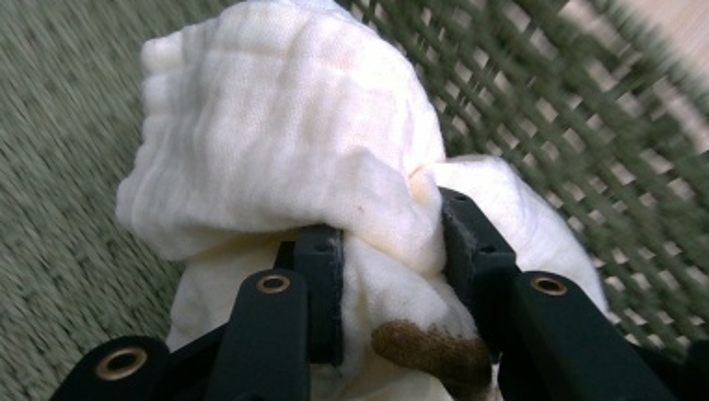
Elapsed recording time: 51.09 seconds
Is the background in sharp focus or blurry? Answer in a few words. Somewhat blurry
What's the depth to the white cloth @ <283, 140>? 96 millimetres
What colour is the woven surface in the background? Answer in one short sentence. The woven surface is green.
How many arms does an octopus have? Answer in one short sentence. An octopus has eight arms.
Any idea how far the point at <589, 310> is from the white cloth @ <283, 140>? 71 millimetres
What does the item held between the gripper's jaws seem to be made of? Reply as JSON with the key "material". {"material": "fabric"}
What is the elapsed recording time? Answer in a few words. 51.09 seconds
